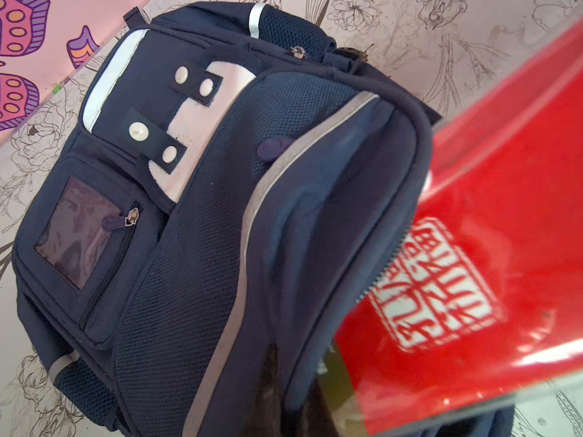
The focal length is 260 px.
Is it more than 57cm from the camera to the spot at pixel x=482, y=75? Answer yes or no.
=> No.
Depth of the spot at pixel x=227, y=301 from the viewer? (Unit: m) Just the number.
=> 0.147
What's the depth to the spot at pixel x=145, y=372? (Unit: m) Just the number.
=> 0.159
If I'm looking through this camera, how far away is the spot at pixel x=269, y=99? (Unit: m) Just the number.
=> 0.156
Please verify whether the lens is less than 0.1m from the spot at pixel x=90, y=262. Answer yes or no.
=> No.
